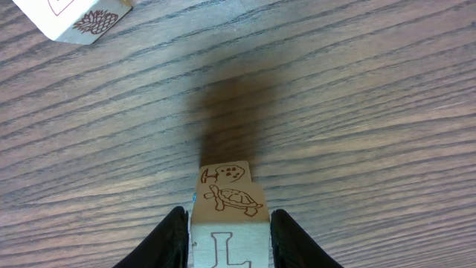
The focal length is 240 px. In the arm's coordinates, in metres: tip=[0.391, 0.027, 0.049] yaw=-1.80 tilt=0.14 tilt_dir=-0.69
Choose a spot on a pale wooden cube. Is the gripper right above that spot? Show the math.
Pale wooden cube: at (230, 215)
Spot straight below the gripper: (235, 221)
Error right in the image ≈ -0.002 m
Error up in the image ≈ 0.006 m
Image right, in the arm's axes = (cos(yaw), sin(yaw)) = (cos(-1.80), sin(-1.80)) = (-0.227, -0.974)
Image up, in the arm's axes = (-sin(yaw), cos(yaw)) = (0.974, -0.227)
Move = error right × image right + error up × image up = -0.002 × (-0.227, -0.974) + 0.006 × (0.974, -0.227) = (0.006, 0.001) m
Goal = tip + move = (0.391, 0.027) + (0.006, 0.001) = (0.397, 0.028) m
Length of the move = √(0.006² + 0.001²) = 0.006 m
Lined up (within 0.02 m)? 0.006 < 0.02, so yes
